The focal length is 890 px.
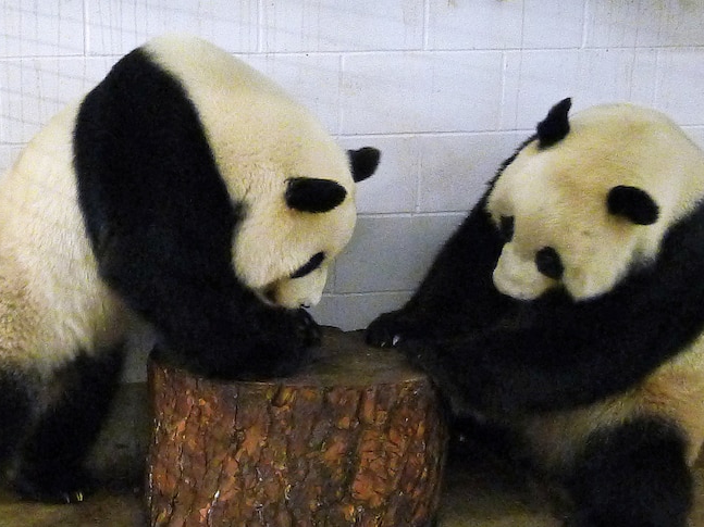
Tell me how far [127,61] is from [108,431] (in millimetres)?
1664

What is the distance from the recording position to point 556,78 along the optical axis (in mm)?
3590

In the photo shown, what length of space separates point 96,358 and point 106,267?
564 mm

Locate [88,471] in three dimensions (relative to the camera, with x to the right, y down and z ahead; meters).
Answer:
(-1.05, 0.83, 3.52)

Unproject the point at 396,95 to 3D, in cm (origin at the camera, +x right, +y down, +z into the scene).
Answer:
(17, -66, 349)

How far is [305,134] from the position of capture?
2.68 metres

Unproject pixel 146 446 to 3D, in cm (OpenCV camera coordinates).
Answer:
(-76, 68, 328)

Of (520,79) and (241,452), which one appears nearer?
(241,452)

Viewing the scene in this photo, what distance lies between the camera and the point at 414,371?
2851 millimetres

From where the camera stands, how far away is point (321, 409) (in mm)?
2668

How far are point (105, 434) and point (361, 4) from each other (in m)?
2.00

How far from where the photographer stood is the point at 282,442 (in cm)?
270

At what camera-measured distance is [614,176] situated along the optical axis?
2.67 meters

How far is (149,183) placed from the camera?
2.53 metres

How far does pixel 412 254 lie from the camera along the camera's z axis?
3.66m

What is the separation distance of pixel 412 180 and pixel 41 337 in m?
1.55

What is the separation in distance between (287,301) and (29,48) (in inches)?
53.6

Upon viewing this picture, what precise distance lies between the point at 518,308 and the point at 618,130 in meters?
0.71

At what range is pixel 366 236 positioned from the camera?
11.8 feet

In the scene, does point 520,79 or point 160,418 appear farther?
point 520,79

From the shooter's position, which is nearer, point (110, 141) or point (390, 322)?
point (110, 141)
